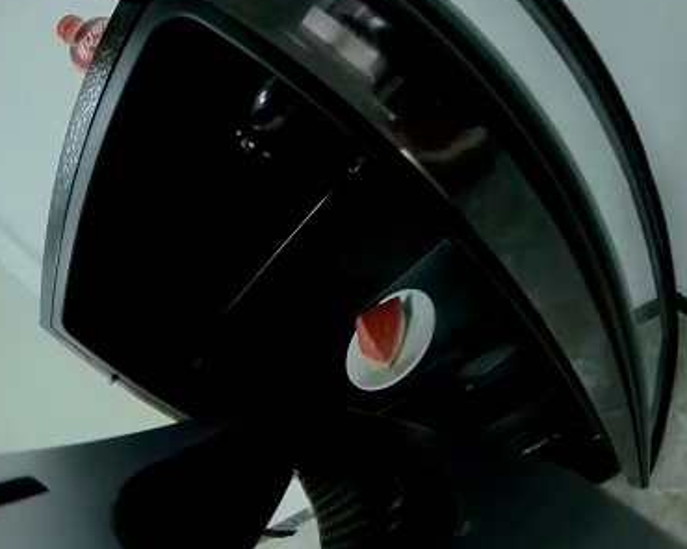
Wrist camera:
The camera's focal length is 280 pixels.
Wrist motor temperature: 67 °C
Q: Taking pixel 335,52 as the reference, how far behind it is pixel 472,355 in depth?
A: 56.7 cm
Q: Out of the plate at 413,351 and pixel 509,429, which one is the farther away?
A: pixel 509,429
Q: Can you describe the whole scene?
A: The view looks into a black, glossy compartment with a curved, dark-framed part, possibly an open lid, to the right. A piece of red watermelon rests on a white plate inside, and a bottle with a red cap stands outside at the upper left. Dark gripper parts fill the bottom of the view, and the surroundings are pale.
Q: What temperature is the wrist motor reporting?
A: The wrist motor is reporting 67 °C.
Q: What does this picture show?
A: A wrist or gripper camera looks into a dark, open container where a wedge of watermelon sits on a small white plate.
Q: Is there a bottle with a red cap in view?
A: Yes, at the upper left.
Q: Camera-to-pixel 73,232 range?
A: 15.9 cm
